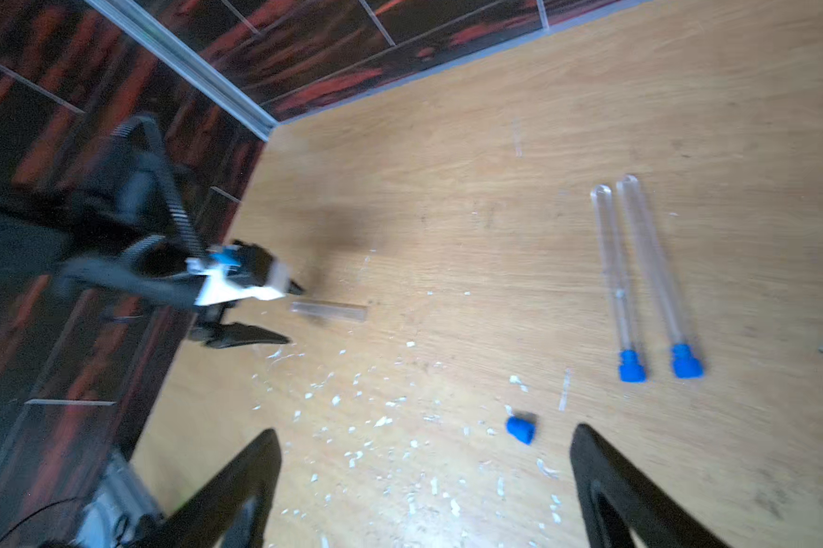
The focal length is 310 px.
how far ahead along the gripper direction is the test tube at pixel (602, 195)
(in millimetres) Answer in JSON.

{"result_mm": 225}

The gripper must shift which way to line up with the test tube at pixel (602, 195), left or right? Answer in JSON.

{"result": "right"}

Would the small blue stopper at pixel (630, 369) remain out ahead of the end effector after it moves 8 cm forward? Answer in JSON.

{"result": true}

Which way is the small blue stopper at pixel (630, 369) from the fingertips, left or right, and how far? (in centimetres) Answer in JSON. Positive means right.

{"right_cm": 15.3}

